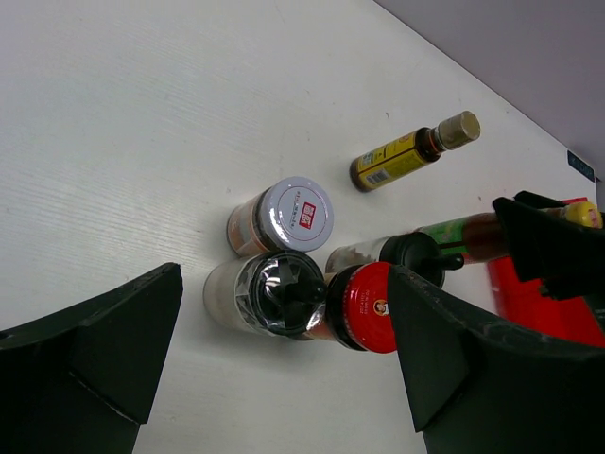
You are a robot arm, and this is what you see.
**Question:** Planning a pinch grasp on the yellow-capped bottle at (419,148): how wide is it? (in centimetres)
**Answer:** Approximately 3.6 centimetres.

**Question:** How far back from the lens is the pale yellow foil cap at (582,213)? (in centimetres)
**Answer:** Approximately 31.5 centimetres.

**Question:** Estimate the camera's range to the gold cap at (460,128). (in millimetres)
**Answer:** Approximately 327 millimetres.

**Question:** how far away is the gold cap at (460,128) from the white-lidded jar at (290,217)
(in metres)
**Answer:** Approximately 0.175 metres.

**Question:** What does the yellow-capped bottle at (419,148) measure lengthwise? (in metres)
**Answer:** Approximately 0.152 metres.

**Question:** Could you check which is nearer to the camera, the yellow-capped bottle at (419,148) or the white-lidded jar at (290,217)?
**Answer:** The white-lidded jar.

